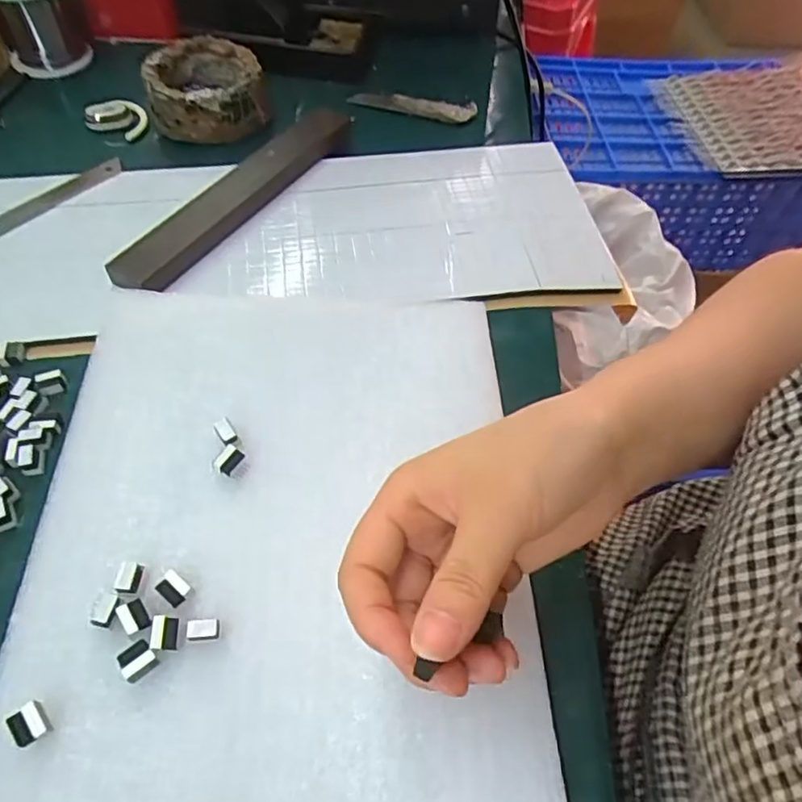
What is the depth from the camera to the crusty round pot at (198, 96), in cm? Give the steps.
Opposite edges: (144, 89), (266, 89)
Real span across the line of sight ≈ 9.2 cm
Span in the image = 266 - 144 = 122 px
Focal length ≈ 610 px
Distance from the camera = focal length × real span / span in the image = 610 × 9.2 / 122 = 46.0 cm
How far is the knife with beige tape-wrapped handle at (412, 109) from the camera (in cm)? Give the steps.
Opposite edges: (347, 100), (476, 114)
Real span across the line of sight ≈ 10.5 cm
Span in the image = √((476 - 347)² + (114 - 100)²) = 130 px
Distance from the camera = focal length × real span / span in the image = 610 × 10.5 / 130 = 49.3 cm
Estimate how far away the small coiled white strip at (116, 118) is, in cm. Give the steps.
Opposite edges: (85, 107), (149, 127)
Real span across the line of sight ≈ 5.0 cm
Span in the image = √((149 - 85)² + (127 - 107)²) = 67 px
Distance from the camera = focal length × real span / span in the image = 610 × 5.0 / 67 = 45.5 cm
